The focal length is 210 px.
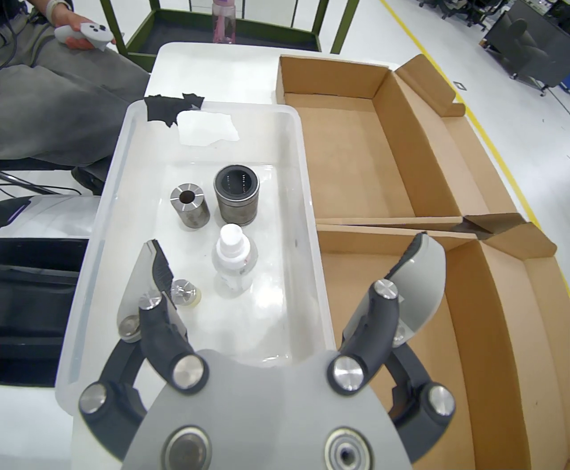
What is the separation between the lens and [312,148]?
1.198 feet

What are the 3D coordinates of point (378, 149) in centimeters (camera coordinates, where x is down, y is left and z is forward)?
(-14.3, -18.5, 38.3)

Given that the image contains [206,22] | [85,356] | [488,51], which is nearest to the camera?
[85,356]

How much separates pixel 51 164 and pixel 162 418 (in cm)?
64.2

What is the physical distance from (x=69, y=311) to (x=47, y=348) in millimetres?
94

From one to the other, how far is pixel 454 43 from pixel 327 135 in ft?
11.550

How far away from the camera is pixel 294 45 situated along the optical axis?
84.1 cm

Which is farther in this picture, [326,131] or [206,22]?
[206,22]

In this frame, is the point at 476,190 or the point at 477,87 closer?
the point at 476,190

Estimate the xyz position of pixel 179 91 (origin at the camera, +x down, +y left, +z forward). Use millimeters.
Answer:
(-255, 184, 390)

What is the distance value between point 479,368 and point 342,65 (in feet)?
1.651

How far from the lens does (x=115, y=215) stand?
0.200 m

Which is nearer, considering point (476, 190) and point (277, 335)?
point (277, 335)

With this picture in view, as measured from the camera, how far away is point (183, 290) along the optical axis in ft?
0.712

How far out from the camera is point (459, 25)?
8.898ft

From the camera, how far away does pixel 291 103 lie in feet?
1.322

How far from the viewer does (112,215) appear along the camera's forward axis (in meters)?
0.195

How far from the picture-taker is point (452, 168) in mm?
321

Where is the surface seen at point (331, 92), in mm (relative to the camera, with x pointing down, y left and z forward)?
(-272, -109, 421)

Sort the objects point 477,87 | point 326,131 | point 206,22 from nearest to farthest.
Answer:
point 326,131
point 206,22
point 477,87

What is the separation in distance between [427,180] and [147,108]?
0.393 meters

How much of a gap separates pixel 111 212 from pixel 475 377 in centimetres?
44.3

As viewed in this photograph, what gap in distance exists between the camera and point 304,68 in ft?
1.230
